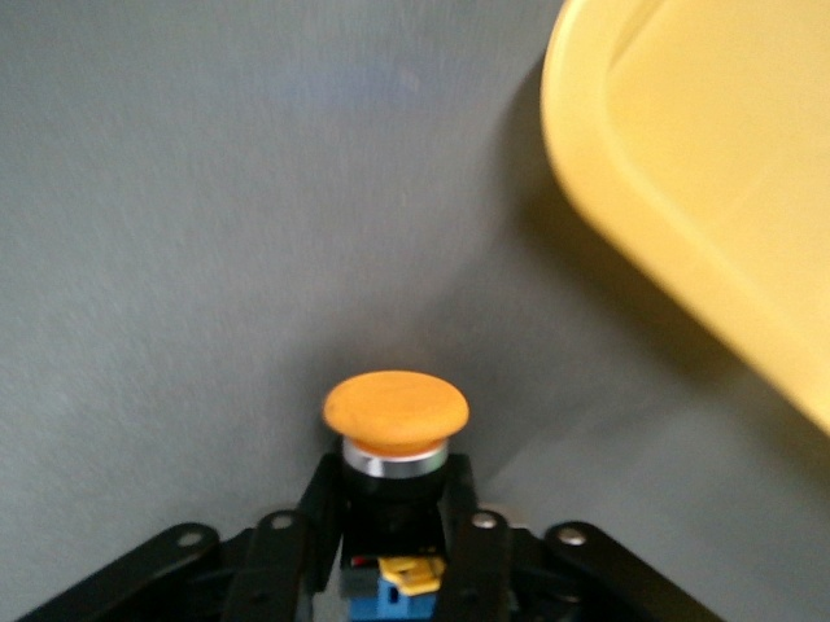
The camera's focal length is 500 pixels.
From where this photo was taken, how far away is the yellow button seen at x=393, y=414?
0.127 m from the camera.
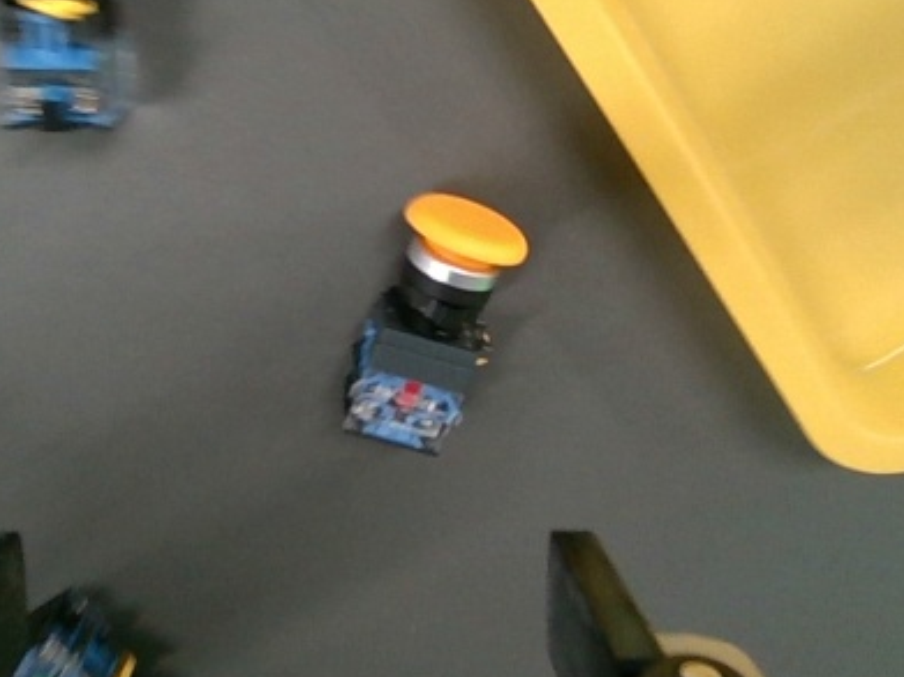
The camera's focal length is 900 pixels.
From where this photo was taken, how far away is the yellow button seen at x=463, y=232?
0.264 m from the camera.
